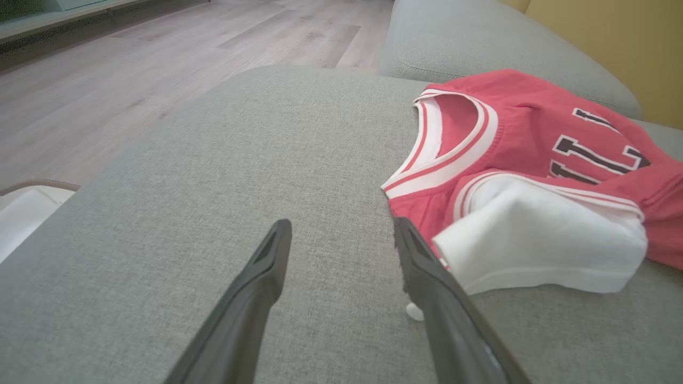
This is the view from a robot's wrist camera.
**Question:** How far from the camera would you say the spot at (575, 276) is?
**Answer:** Approx. 138 millimeters

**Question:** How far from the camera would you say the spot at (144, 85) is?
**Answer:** Approx. 1096 millimeters

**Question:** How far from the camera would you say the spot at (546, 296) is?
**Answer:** Approx. 147 millimeters

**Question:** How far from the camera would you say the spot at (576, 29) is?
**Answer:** Approx. 802 millimeters

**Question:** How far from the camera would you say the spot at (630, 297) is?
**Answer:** Approx. 146 millimeters

